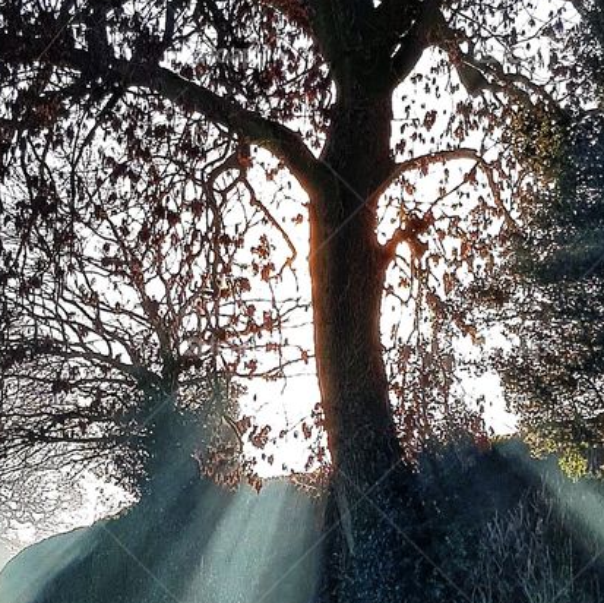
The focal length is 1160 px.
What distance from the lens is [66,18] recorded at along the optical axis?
387 inches

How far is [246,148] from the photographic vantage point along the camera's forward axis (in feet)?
39.7

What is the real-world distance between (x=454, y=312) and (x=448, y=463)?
1.94m

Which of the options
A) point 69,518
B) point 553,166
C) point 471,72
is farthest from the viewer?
point 69,518

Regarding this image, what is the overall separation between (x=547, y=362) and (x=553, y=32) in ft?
11.1

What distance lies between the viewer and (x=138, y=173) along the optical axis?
11.5 m

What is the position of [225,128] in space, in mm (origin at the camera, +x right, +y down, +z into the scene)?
(-787, -1773, 11908)

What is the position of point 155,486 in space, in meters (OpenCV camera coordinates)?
(-2.52, 3.18, 19.80)

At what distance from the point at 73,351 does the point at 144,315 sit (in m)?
1.46

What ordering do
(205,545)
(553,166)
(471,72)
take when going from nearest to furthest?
(553,166), (471,72), (205,545)

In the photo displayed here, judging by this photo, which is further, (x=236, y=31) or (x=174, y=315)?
(x=174, y=315)

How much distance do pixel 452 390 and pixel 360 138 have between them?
319cm

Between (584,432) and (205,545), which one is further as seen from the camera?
(205,545)

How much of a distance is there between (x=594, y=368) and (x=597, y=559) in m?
2.10

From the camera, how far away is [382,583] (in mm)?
12076

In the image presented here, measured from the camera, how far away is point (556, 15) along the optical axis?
12.3 m

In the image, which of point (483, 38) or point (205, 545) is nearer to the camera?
point (483, 38)

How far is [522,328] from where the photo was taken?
36.8ft

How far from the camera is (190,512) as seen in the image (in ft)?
63.8

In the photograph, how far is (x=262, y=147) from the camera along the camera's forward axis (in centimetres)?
1232

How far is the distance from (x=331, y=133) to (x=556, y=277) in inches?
113

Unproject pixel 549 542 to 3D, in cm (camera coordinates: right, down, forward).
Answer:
(243, 239, 1179)

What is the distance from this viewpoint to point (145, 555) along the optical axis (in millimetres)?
19750
